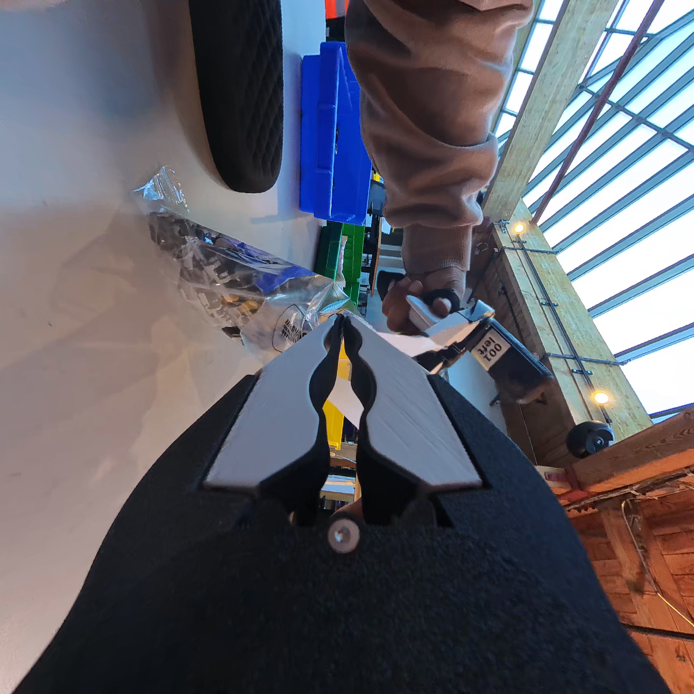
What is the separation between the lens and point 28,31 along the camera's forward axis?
9.2 centimetres

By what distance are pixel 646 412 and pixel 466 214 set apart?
14.464ft

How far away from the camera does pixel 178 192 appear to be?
0.17 meters

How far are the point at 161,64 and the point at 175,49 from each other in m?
0.02

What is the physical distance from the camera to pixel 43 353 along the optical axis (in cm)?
10.7

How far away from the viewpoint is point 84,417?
0.417ft

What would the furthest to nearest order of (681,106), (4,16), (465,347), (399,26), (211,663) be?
(681,106) → (465,347) → (399,26) → (4,16) → (211,663)

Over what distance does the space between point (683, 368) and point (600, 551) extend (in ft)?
7.14

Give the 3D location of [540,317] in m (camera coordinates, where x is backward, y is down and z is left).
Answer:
(-4.041, -0.409, -2.686)

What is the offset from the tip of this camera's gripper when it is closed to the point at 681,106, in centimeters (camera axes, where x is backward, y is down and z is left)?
(-431.3, -367.5, -513.6)

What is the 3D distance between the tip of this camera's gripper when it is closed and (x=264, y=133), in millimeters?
195

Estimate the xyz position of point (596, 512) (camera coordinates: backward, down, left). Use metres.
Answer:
(-2.978, 1.688, -2.549)

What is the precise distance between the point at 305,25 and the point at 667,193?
20.352ft

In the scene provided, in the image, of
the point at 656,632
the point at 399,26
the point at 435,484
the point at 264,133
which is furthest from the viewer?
the point at 656,632

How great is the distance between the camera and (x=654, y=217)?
4.18 metres

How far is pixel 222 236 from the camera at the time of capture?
0.16 meters

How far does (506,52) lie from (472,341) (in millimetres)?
227

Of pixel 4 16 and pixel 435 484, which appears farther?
pixel 4 16

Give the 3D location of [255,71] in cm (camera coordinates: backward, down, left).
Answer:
(-21.1, -20.0, 6.6)

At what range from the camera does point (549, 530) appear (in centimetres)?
5.6

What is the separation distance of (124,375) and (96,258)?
2.24 inches

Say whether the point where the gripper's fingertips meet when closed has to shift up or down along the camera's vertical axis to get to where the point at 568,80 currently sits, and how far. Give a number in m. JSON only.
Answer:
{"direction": "up", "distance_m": 3.740}

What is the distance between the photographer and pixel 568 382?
338.1cm

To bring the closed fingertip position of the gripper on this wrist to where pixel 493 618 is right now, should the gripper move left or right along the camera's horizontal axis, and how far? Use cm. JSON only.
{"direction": "right", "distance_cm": 2.1}

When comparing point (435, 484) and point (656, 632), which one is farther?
point (656, 632)

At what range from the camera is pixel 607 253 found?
452.3 cm

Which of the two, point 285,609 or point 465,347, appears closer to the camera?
point 285,609
